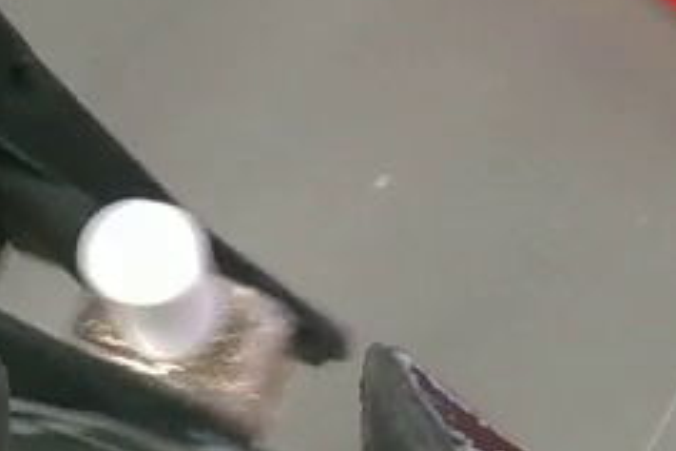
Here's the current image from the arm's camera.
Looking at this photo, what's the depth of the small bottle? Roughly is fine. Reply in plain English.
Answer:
It's about 17 centimetres away.
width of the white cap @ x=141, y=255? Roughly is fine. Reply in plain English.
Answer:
Looks like 2 centimetres.
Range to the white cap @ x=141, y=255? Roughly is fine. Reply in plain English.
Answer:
Its depth is about 16 centimetres.
